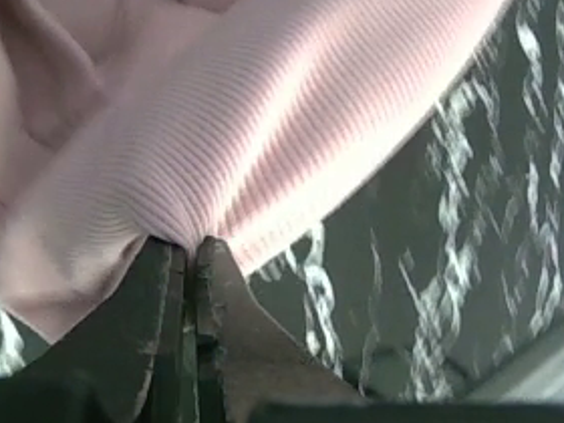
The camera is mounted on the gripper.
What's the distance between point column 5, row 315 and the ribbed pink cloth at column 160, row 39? 0.113m.
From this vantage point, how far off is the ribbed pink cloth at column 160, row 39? 0.266m.
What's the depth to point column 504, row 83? 0.505m.
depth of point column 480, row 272 0.548m.
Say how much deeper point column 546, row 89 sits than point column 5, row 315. 0.275m.
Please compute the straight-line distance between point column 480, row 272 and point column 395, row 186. 0.137m.
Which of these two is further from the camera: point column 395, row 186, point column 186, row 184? Point column 395, row 186.
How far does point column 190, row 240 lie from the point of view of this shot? 0.132m.
